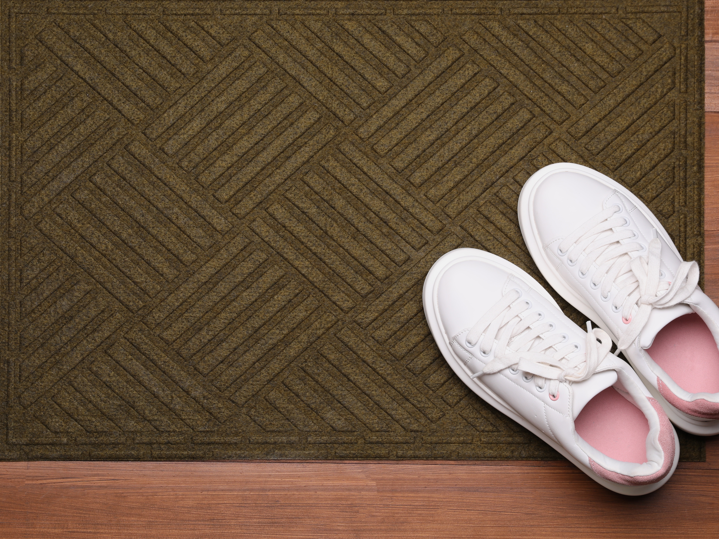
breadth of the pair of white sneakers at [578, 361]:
19.7 centimetres
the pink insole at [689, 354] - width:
6.8 centimetres
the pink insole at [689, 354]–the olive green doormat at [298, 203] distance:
35.3 centimetres
